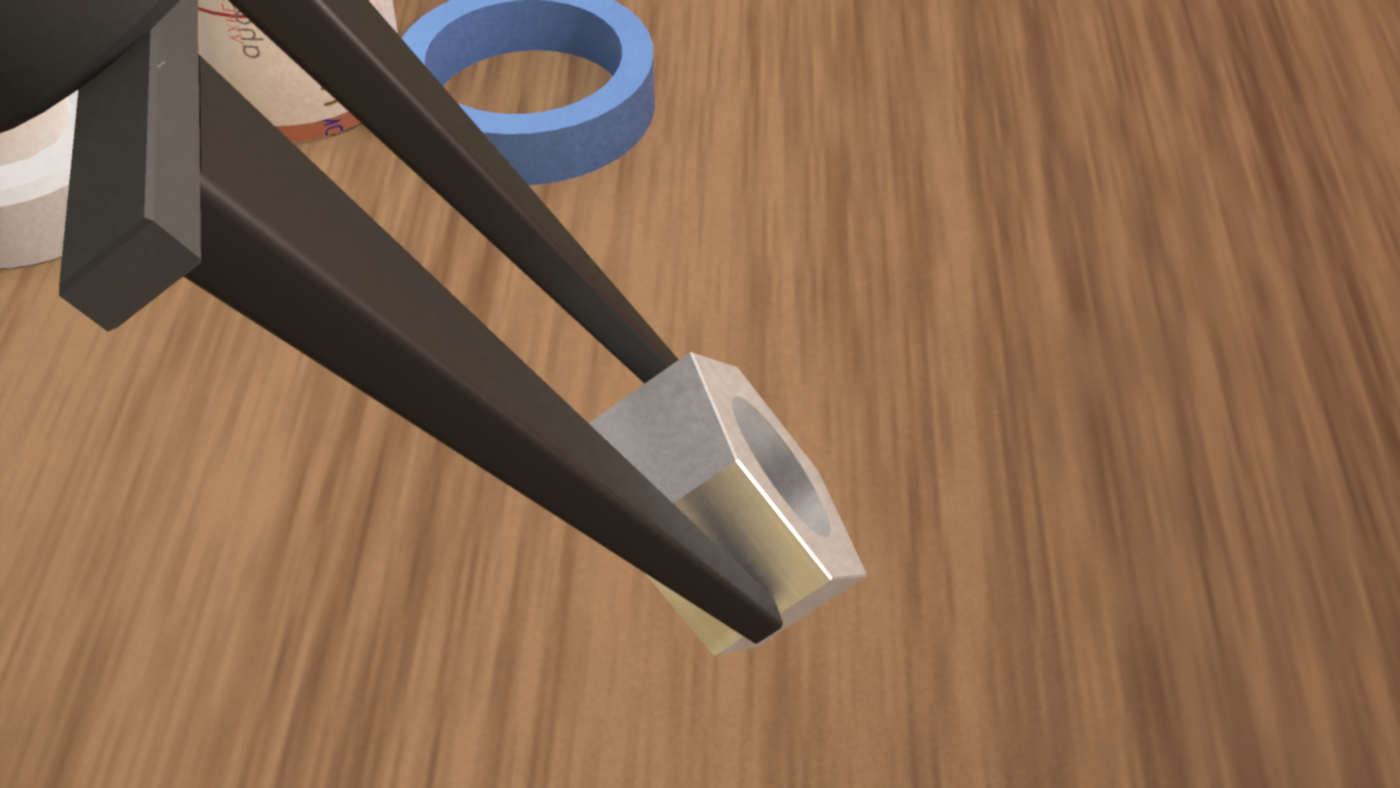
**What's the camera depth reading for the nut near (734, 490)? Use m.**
0.228m

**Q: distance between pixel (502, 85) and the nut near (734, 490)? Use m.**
0.474m

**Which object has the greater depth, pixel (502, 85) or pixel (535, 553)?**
pixel (502, 85)

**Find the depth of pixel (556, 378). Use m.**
0.559m

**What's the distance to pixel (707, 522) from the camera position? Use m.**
0.230m

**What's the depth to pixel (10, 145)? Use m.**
0.582m

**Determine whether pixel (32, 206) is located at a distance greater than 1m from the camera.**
nope

